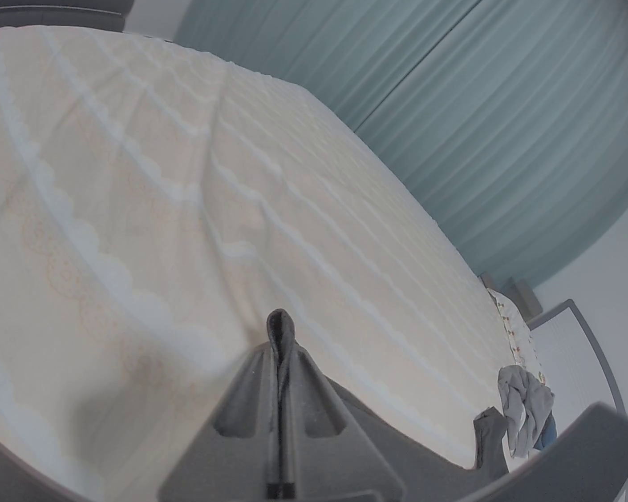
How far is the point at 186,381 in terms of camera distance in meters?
0.10

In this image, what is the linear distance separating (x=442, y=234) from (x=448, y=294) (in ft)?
1.88

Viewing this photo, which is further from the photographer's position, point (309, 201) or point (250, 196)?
point (309, 201)

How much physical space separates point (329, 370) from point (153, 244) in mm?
148

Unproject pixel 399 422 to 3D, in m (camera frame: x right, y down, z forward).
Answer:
(0.080, 0.154, 0.179)

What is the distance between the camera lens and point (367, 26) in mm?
935

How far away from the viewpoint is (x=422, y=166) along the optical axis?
1.25m

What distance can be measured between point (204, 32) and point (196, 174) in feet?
6.56

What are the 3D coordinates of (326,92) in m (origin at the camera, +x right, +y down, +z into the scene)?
(0.101, -0.931, 1.189)

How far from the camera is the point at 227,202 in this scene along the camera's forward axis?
0.18 metres

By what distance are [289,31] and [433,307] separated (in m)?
1.62

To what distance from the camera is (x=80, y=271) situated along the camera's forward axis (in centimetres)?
8.0

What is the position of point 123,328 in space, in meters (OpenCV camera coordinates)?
(-0.089, 0.040, 0.086)

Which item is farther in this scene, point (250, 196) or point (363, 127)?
point (363, 127)

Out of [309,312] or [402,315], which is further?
[402,315]

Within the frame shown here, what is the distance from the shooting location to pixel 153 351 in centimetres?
9.2

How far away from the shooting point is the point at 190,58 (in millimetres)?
316

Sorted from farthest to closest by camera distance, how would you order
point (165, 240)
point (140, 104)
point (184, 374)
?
1. point (140, 104)
2. point (165, 240)
3. point (184, 374)

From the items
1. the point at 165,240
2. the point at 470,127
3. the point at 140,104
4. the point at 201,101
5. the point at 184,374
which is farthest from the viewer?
the point at 470,127

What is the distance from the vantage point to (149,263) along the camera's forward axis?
11.1cm

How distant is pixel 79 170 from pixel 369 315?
0.28 m

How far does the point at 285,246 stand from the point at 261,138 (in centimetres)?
18.8

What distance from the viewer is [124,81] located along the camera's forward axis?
0.16 m
